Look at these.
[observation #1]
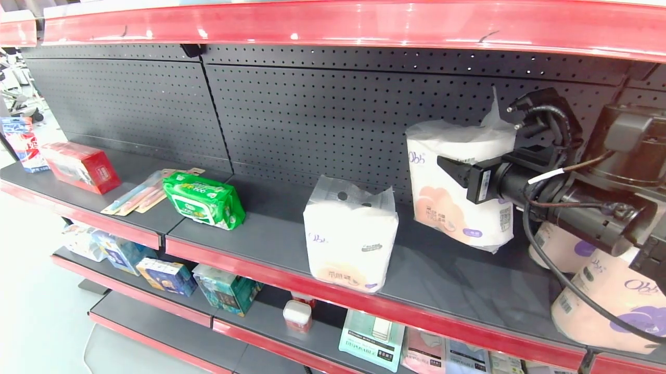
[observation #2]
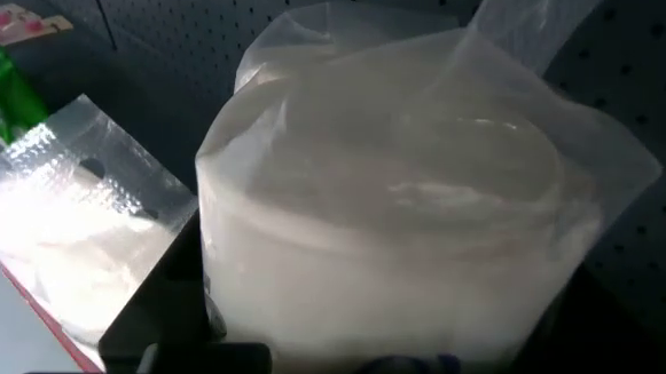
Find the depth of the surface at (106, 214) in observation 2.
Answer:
~9.0 in
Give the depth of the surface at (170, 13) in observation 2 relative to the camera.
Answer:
~20.6 in
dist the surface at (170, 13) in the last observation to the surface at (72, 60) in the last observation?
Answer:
~9.9 in
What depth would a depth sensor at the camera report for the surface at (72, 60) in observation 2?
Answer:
~25.2 in
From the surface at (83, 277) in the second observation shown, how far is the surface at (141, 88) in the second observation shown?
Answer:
~19.5 in
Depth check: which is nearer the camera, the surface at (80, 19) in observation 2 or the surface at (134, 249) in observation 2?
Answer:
the surface at (134, 249) in observation 2
